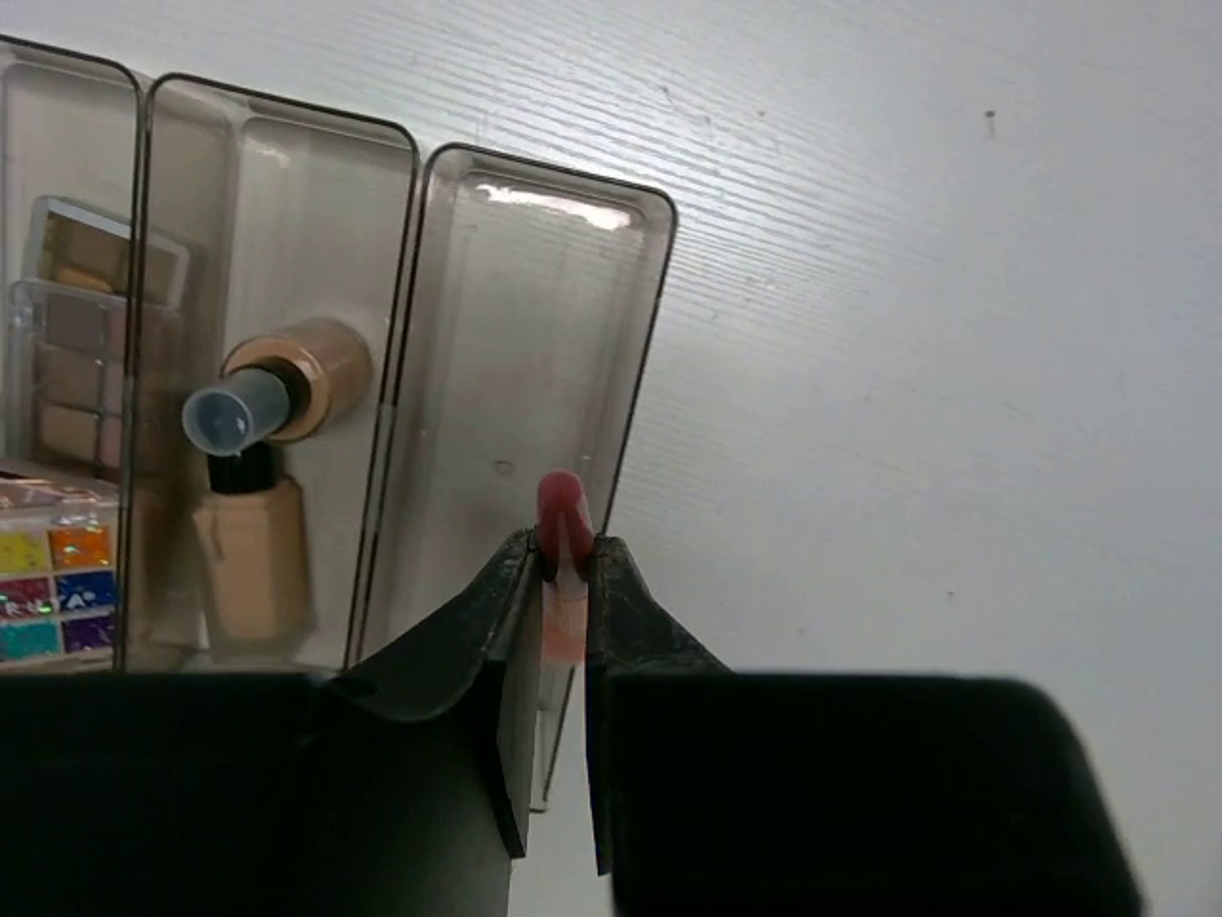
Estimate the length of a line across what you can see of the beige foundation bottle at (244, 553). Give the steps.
True size ≈ 3.6 cm
Endpoints: (205, 557), (304, 549)
Size in pixels = √((304 − 205)² + (557 − 549)²) = 99 px
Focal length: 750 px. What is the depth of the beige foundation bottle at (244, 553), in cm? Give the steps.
Depth = focal length × true size / size in pixels = 750 × 3.6 / 99 = 27.3 cm
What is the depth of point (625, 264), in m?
0.291
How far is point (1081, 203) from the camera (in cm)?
29.4
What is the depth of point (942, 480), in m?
0.324
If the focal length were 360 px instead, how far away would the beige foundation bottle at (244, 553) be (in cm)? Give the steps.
Depth = focal length × true size / size in pixels = 360 × 3.6 / 99 = 13.1 cm
